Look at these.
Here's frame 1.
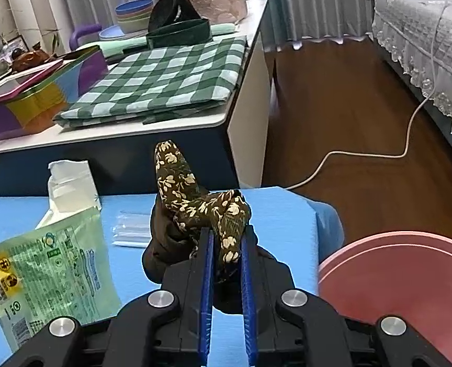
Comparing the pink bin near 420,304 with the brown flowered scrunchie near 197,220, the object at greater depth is the pink bin.
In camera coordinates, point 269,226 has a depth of 34.6 centimetres.
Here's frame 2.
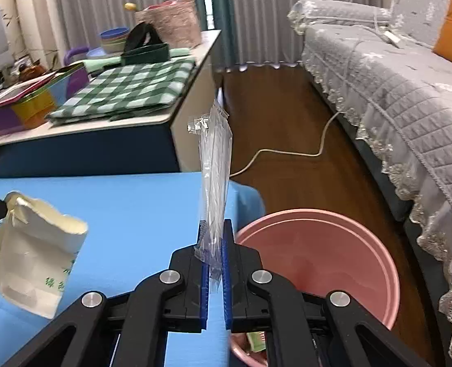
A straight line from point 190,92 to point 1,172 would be 51.8 centimetres long.
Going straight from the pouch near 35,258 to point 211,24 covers 211.7 centimetres.
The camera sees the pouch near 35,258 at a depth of 18.0 centimetres.
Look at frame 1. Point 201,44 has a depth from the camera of 60.5 centimetres.
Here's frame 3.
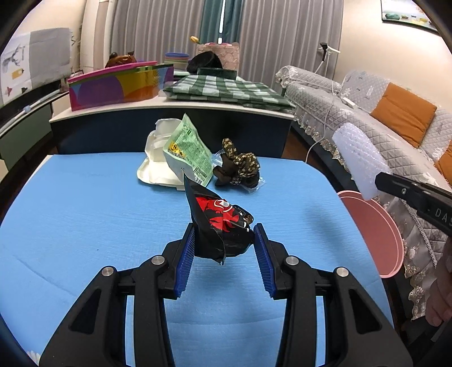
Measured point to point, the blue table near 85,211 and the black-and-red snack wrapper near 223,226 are 23.0 centimetres apart.
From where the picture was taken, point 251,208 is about 24.7 centimetres away.
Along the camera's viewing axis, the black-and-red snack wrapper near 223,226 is 10.2 centimetres out.
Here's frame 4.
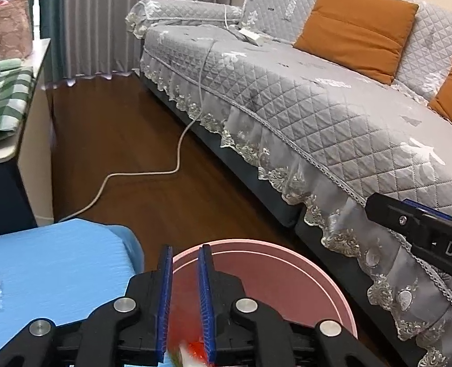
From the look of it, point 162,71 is 118.0 centimetres from the camera.
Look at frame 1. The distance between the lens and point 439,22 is 65.4 centimetres.
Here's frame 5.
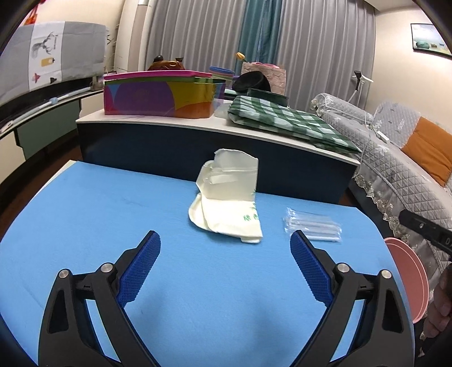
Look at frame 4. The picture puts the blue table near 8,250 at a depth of 21.5 centimetres.
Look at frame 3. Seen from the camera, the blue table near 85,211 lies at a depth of 19.5 centimetres.
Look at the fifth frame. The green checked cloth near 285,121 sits 26.0 centimetres from the camera.
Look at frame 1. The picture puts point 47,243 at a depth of 19.8 centimetres.
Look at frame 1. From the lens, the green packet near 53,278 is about 20.0 centimetres away.
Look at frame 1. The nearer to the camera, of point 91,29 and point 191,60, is point 191,60.
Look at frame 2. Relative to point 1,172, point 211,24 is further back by 133.9 centimetres.
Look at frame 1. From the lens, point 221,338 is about 25.5 centimetres away.
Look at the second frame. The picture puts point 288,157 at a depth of 91.9 centimetres.
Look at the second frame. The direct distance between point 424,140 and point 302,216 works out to 34.6 centimetres.
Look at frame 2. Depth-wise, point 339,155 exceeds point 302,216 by 53.8 centimetres.
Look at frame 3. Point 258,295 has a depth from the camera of 15.1 centimetres.
